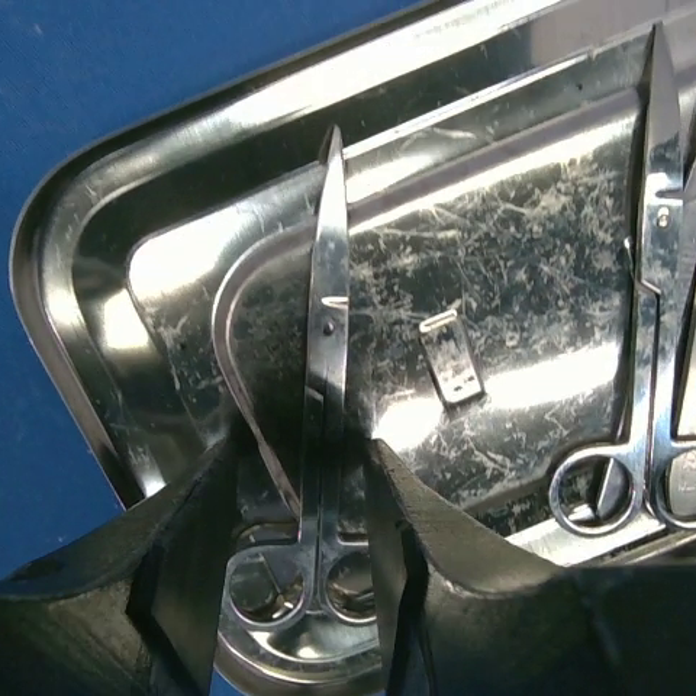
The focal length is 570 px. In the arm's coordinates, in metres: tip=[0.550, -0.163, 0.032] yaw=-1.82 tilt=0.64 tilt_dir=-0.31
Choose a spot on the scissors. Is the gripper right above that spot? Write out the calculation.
Scissors: pixel (663, 250)
Spot straight below the gripper: (301, 437)
Gap right in the picture ≈ 0.094 m
Gap up in the picture ≈ 0.052 m
Picture right, in the arm's axes = (cos(yaw), sin(yaw)) = (cos(-1.82), sin(-1.82)) = (-0.247, -0.969)
Picture up, in the arm's axes = (-sin(yaw), cos(yaw)) = (0.969, -0.247)
Move = gap right · picture right + gap up · picture up = 0.094 · (-0.247, -0.969) + 0.052 · (0.969, -0.247) = (0.027, -0.104) m
Goal = tip + move = (0.550, -0.163) + (0.027, -0.104) = (0.577, -0.267) m
Distance to move = √(0.027² + (-0.104)²) = 0.107 m
Lined up (within 0.02 m)? 0.107 ≥ 0.02, so no
